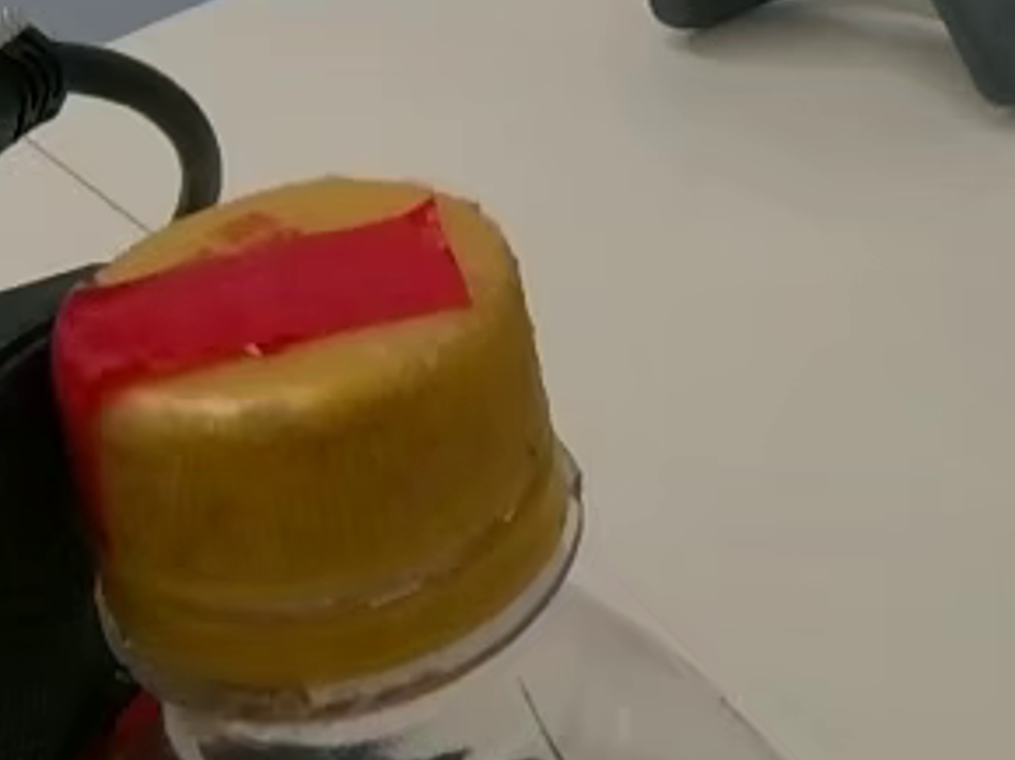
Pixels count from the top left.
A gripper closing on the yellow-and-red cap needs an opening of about 2.6 cm.
